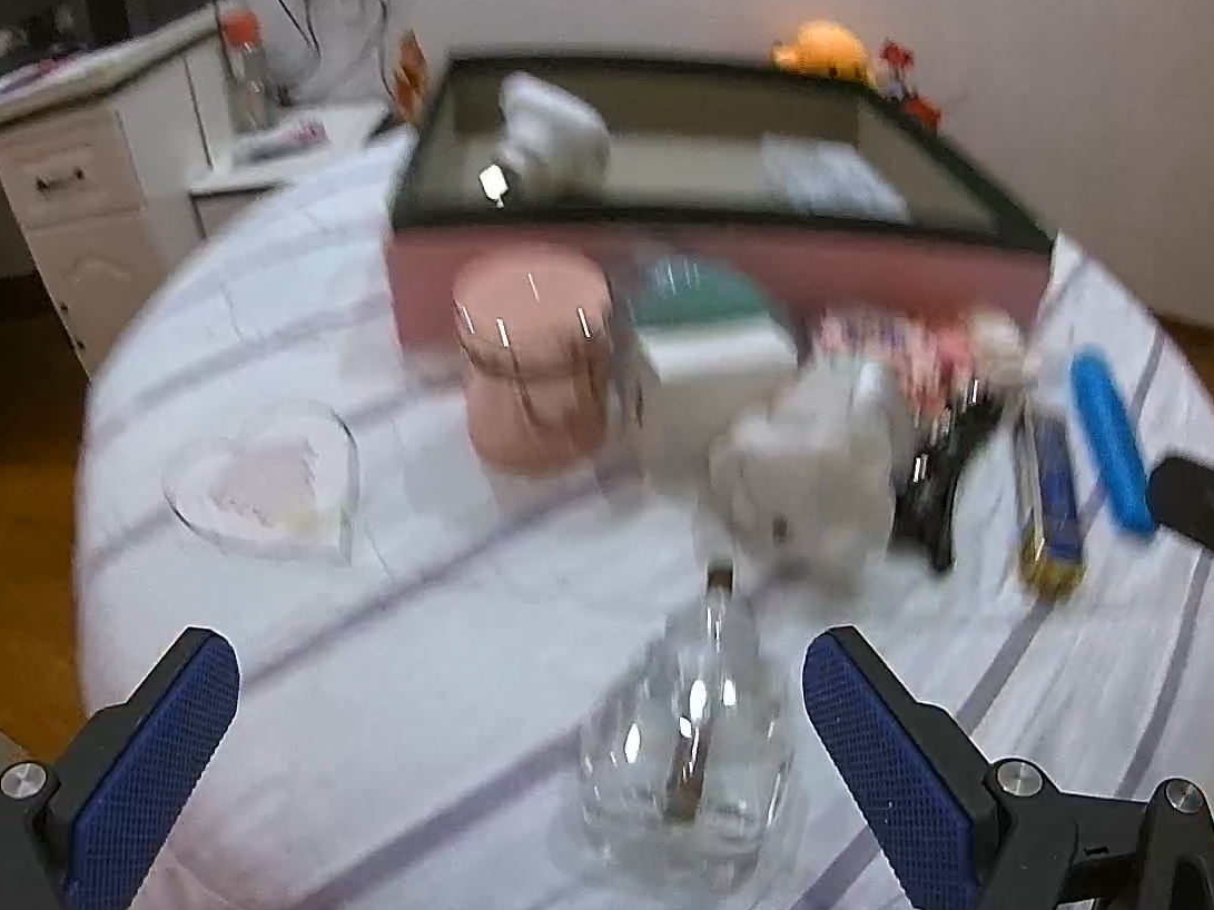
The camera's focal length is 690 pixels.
Does the rose-gold jar at (533, 313) stretch wider than 3 cm? Format: JSON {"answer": true}
Which one is more in the foreground, the striped bedspread at (378, 854) or the rose-gold jar at (533, 313)? Format: JSON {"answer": "striped bedspread"}
How big is the rose-gold jar at (533, 313) along its longest side, in cm? Format: JSON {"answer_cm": 6.9}
distance the rose-gold jar at (533, 313) and the striped bedspread at (378, 854)
Give it in cm. Format: JSON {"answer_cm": 14.2}
